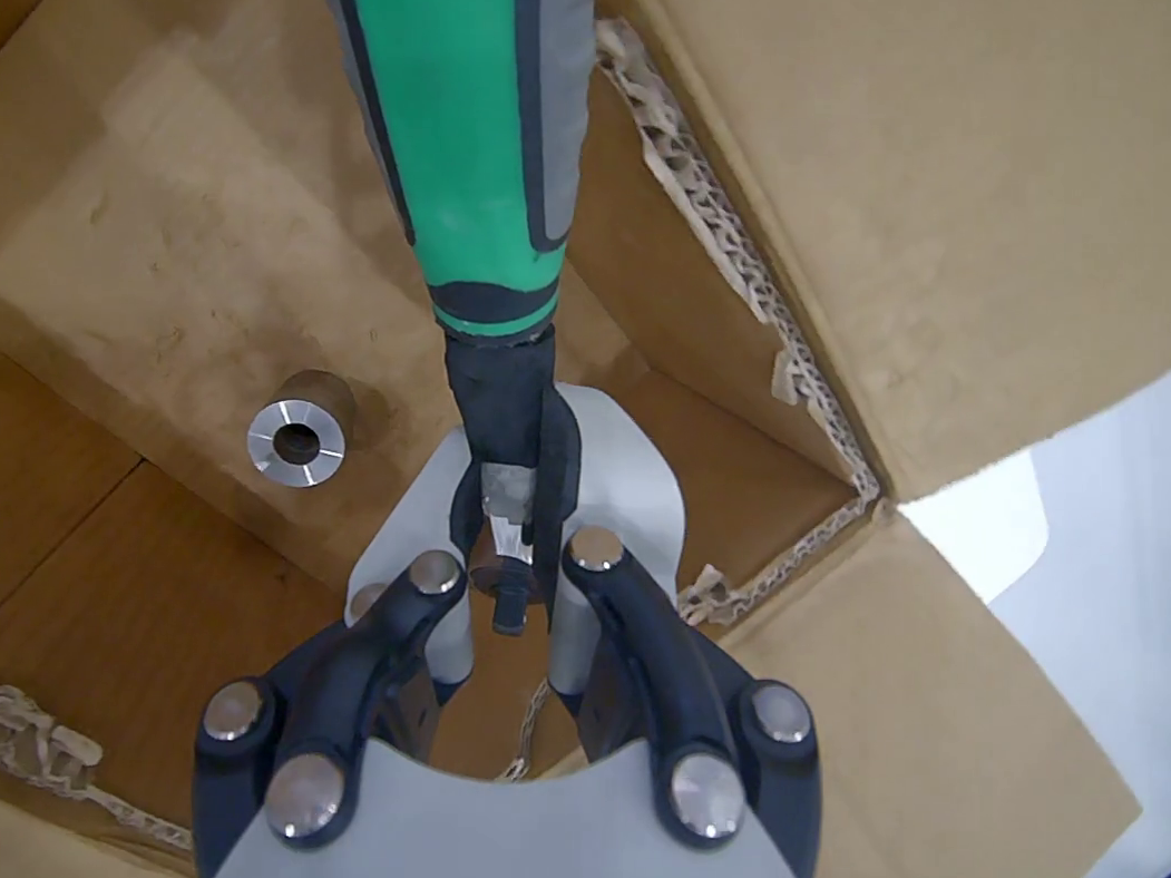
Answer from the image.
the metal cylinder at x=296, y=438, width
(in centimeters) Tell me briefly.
The breadth of the metal cylinder at x=296, y=438 is about 5.5cm.

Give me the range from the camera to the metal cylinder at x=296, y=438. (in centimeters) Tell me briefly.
The metal cylinder at x=296, y=438 lies at roughly 24.3cm from the camera.

